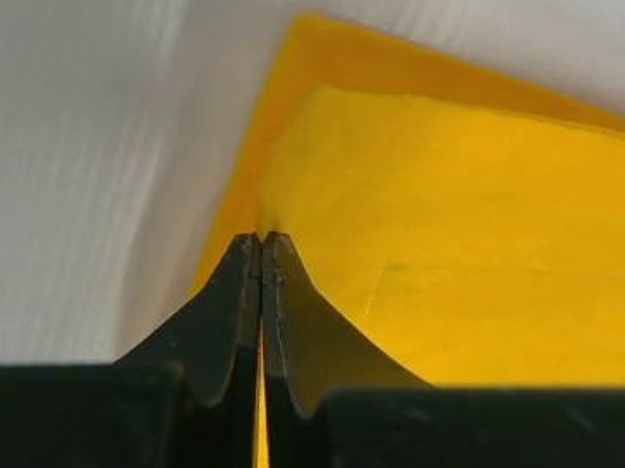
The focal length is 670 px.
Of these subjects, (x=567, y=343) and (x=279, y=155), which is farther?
(x=567, y=343)

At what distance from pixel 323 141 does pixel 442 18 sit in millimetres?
43

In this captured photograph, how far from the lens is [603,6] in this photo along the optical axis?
6.91 inches

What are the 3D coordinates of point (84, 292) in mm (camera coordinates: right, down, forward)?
(-63, 16, 185)

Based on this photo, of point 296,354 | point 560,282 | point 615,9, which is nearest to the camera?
point 296,354

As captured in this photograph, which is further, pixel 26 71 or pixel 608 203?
pixel 608 203

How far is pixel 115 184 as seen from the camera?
17.1 centimetres

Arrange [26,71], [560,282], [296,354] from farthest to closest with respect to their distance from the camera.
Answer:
[560,282] → [26,71] → [296,354]

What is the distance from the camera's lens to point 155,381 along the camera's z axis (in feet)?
0.12

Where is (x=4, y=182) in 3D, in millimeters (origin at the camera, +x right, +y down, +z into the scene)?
(-78, -13, 164)

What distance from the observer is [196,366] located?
78mm

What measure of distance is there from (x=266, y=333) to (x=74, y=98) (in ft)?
0.31

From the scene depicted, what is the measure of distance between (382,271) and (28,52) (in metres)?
0.11

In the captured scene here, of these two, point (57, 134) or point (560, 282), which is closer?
point (57, 134)

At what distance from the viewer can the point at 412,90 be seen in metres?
0.17

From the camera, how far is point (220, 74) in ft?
0.53

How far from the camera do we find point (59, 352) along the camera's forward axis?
0.632 ft

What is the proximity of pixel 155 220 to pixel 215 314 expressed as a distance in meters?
0.09

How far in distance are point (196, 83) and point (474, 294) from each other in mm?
100

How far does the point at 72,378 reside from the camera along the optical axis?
0.112ft

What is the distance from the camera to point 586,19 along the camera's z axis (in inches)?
6.95

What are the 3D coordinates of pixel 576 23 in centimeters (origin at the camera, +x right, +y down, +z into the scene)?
(6.9, -5.6, 17.6)

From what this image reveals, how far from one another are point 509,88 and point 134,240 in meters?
0.11
